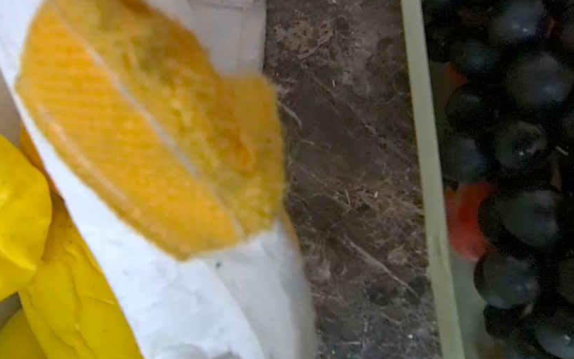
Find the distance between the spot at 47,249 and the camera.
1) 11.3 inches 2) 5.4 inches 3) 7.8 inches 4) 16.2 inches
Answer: 3) 7.8 inches
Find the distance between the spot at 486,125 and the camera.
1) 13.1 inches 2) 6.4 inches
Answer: 2) 6.4 inches
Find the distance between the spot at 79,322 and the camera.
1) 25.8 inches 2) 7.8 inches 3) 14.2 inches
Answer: 2) 7.8 inches
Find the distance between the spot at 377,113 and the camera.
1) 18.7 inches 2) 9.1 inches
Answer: 2) 9.1 inches
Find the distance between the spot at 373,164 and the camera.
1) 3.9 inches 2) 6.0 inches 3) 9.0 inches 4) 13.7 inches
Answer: 3) 9.0 inches
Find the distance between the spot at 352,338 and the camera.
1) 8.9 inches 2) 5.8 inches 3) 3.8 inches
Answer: 1) 8.9 inches
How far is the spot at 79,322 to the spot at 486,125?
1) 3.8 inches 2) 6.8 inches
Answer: 2) 6.8 inches
